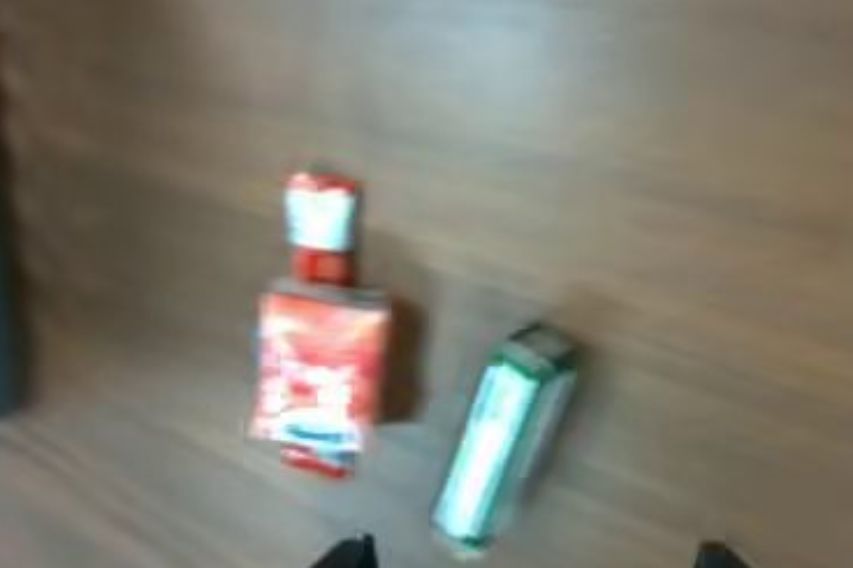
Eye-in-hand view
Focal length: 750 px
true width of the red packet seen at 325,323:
2.1 in
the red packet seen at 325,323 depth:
12.6 in
